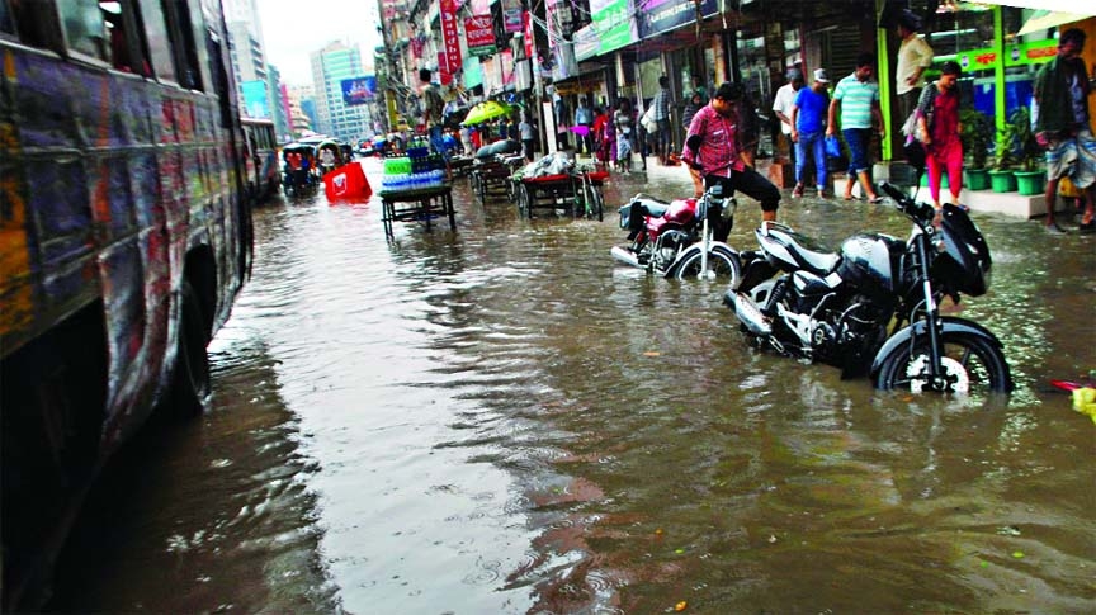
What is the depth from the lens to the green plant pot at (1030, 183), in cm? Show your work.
Edge pixels: (1016, 183), (1044, 183)
True span across the line of sight ≈ 31.8 cm
Apparent span = 1044 - 1016 = 28 px
Focal length ≈ 1000 px
Depth = focal length · true span / apparent span = 1000 · 31.8 / 28 = 1135.7 cm
